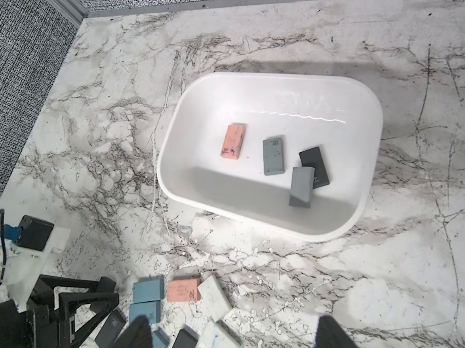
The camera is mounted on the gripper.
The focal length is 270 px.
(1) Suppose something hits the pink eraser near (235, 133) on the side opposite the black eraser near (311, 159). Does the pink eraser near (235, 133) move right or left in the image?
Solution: right
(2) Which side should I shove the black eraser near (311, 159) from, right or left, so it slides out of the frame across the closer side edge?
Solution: left
